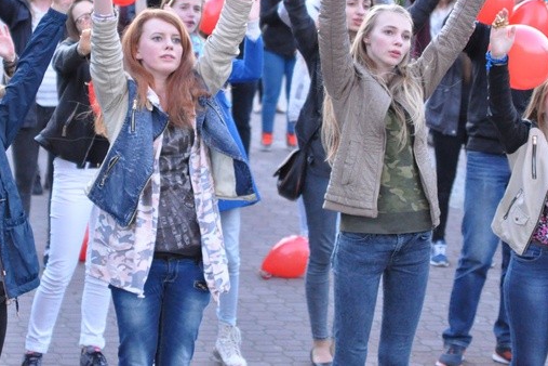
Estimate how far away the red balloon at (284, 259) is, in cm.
1422.8
